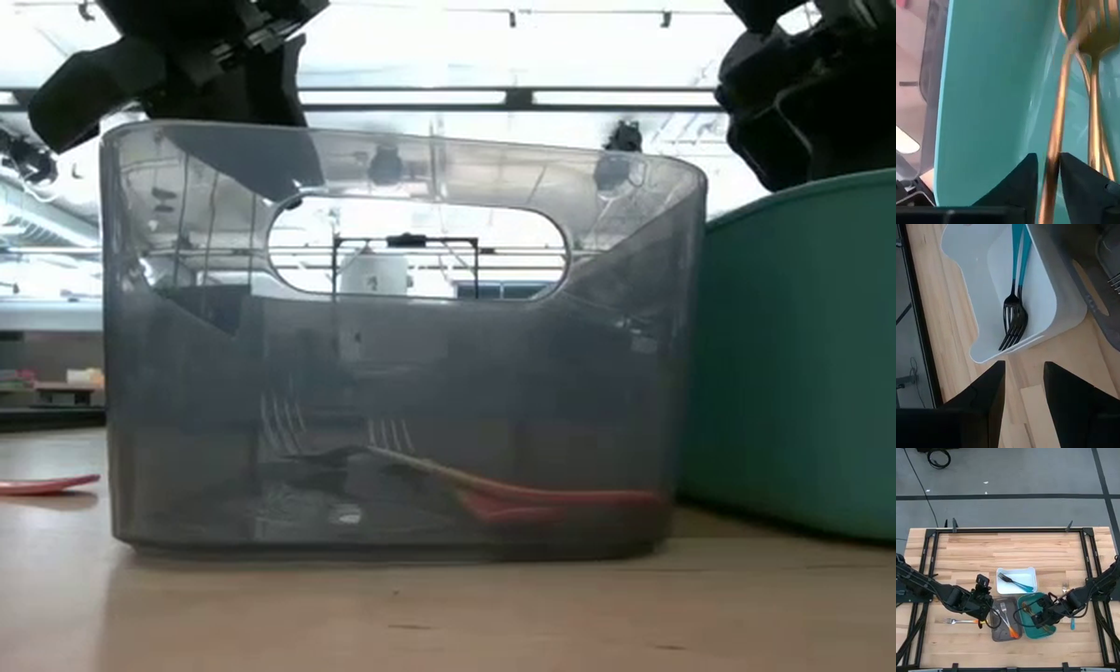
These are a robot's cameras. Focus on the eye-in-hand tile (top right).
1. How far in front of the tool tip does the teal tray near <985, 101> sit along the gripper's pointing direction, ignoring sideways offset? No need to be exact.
Something like 0.05 m.
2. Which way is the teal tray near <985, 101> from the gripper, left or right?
Left.
